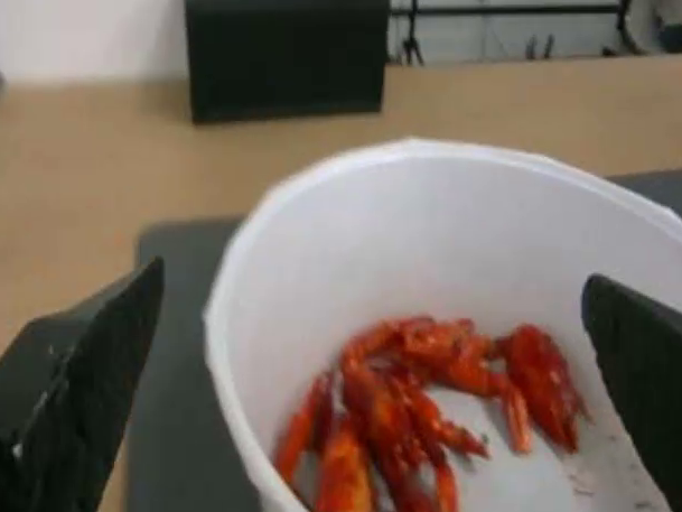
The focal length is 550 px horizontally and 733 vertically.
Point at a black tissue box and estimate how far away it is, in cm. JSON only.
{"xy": [274, 52], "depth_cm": 53.5}
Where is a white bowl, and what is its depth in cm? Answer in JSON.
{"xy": [492, 236], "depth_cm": 31.2}
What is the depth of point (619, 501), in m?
0.26
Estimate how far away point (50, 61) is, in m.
0.61
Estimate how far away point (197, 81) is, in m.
0.53
